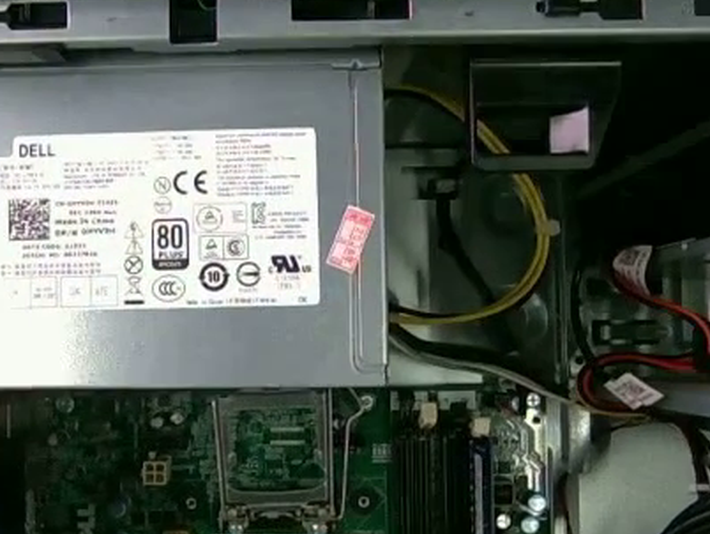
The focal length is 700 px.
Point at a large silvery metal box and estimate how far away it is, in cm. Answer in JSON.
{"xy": [75, 255], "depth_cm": 16.8}
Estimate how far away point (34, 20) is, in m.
0.160
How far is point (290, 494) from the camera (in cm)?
30.0
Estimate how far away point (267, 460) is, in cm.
30.6
